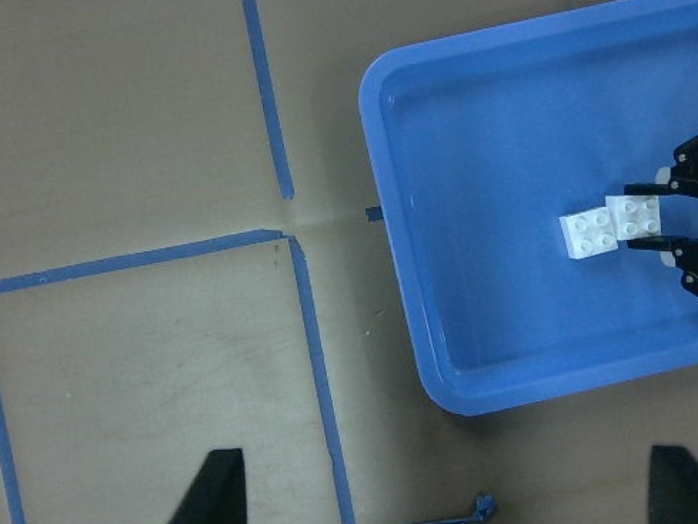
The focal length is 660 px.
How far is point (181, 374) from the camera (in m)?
0.492
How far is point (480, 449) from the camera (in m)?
0.500
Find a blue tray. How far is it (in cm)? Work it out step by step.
Pixel: (501, 129)
Opposite edges: (574, 11), (654, 372)
Span in the image = √((654 − 574)² + (372 − 11)²) = 370 px
Actual span ≈ 26.5 cm
Distance = focal length × actual span / span in the image = 660 × 26.5 / 370 = 47.3 cm
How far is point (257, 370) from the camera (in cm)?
49.4
